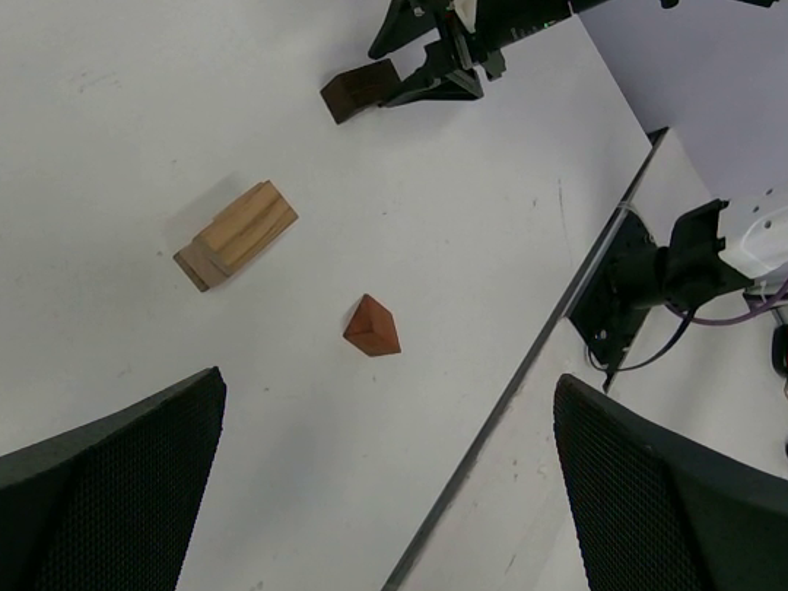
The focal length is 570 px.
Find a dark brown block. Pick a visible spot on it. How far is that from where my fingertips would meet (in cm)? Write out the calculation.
Where the fingertips would meet: at (385, 381), depth ≈ 14.9 cm
Dark brown block: at (359, 89), depth ≈ 44.7 cm
Ahead = object depth − fingertip depth = 44.7 − 14.9 = 29.8 cm
Right of the fingertips ≈ -3.2 cm
Down from the fingertips ≈ -19.3 cm
Straight-line distance = √(ahead² + right² + down²) = √(29.8² + (-3.2)² + (-19.3)²) = 35.6 cm
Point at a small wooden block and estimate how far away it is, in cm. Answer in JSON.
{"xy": [369, 331], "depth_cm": 40.7}
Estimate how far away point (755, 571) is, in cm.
6.2
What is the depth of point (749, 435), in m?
0.807
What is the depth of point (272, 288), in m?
0.405
